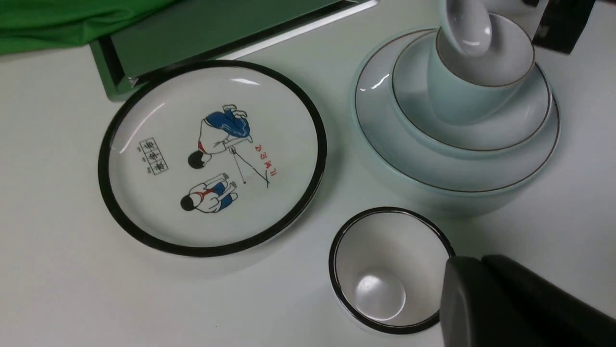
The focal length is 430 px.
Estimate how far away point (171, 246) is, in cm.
32.6
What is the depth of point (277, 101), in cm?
39.7
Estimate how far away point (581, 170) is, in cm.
37.8
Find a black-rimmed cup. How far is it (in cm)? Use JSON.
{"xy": [385, 270], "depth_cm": 32.5}
